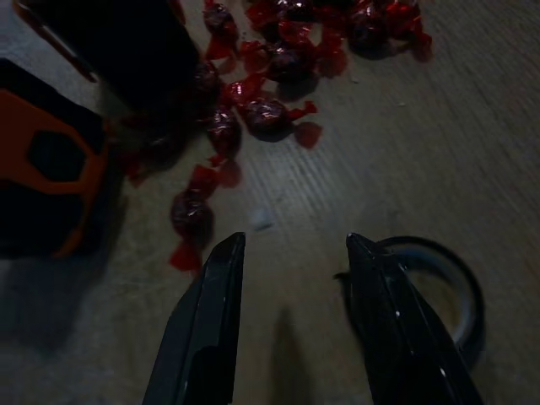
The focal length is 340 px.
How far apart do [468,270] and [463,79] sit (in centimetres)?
9.0

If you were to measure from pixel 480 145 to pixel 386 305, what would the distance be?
0.104 meters

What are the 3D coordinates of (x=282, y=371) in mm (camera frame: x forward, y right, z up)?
(134, 4, -66)

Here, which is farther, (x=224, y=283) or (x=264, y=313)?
(x=264, y=313)

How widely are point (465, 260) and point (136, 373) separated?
144 millimetres

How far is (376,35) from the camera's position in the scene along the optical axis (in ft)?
0.563

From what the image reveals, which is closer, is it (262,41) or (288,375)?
(288,375)

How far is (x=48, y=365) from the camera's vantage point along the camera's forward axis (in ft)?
0.523

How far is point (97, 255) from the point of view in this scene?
0.571 feet

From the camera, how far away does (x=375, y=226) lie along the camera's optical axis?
0.145m

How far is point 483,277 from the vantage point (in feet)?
0.421

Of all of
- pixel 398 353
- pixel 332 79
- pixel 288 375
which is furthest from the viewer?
pixel 332 79

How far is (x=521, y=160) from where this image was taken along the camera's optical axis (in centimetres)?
14.0

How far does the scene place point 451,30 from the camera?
0.171 m

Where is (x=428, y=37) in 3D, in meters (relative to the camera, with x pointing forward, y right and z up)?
(0.171, 0.078, 0.084)

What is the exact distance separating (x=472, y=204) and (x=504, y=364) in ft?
0.192

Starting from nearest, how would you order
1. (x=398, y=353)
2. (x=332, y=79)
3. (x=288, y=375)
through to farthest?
(x=398, y=353) < (x=288, y=375) < (x=332, y=79)

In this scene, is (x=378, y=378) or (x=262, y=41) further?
(x=262, y=41)

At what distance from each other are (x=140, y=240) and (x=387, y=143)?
12.8 centimetres

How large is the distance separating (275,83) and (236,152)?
4.3 centimetres

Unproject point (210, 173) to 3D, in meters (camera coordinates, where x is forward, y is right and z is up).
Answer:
(0.172, -0.031, 0.016)

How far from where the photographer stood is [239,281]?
0.095 metres

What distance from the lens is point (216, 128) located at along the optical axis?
6.87 inches
